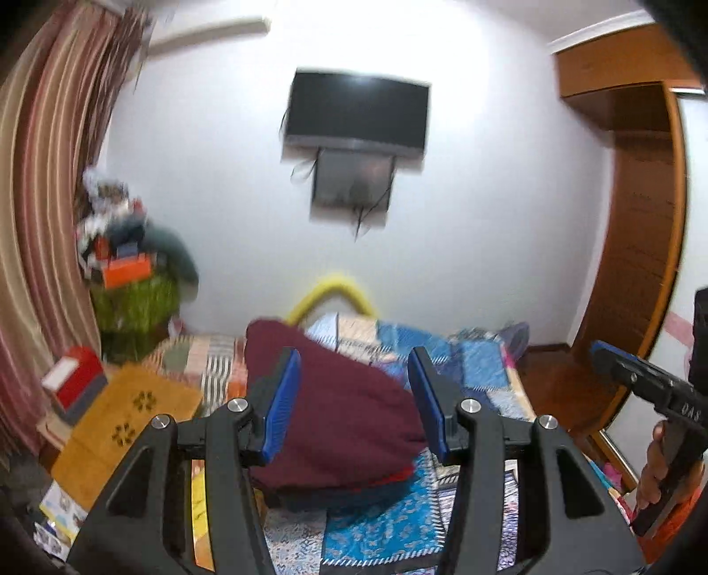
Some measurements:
Q: Depth reading at pixel (x=161, y=195), in m?
A: 1.25
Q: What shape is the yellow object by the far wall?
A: It is curved like an arch.
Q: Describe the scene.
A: This is a bedroom with white walls, striped curtains on the left and wooden furniture on the right. Black gripper jaws with blue pads are in front of a maroon cloth item on a colourful patchwork bedspread. A hand holding a similar black device is visible at the right edge.
Q: Give me the range from the camera to pixel (x=473, y=273). In m, please.
A: 1.59
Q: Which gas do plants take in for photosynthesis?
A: Plants take in carbon dioxide for photosynthesis.
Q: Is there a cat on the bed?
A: No, there is no cat on the bed.
